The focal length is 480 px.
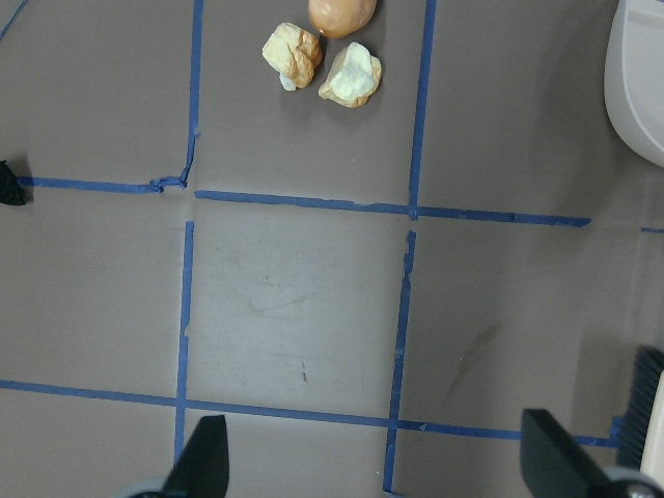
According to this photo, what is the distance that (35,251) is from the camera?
54.0cm

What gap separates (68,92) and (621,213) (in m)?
0.601

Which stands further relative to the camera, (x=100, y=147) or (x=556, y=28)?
(x=100, y=147)

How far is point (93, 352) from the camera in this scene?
0.548 m

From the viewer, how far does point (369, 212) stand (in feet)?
1.687

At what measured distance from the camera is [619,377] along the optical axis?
1.696ft

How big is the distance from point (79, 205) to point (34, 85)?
138 mm

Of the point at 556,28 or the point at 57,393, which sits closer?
the point at 556,28

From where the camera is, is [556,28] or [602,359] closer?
[556,28]

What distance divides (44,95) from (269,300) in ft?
1.085

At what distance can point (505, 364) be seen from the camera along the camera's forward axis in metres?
0.523

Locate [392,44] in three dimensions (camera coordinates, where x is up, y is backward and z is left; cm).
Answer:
(21.3, -49.6, -6.0)

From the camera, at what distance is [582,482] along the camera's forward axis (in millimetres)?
111

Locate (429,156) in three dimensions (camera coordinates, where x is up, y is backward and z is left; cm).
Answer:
(9.9, -50.5, -9.9)

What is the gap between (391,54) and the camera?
49.7 cm

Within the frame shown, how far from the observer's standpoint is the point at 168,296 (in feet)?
1.760

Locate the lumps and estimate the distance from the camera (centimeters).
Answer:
[295, 54], 46.1 centimeters

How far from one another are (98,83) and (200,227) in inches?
7.44
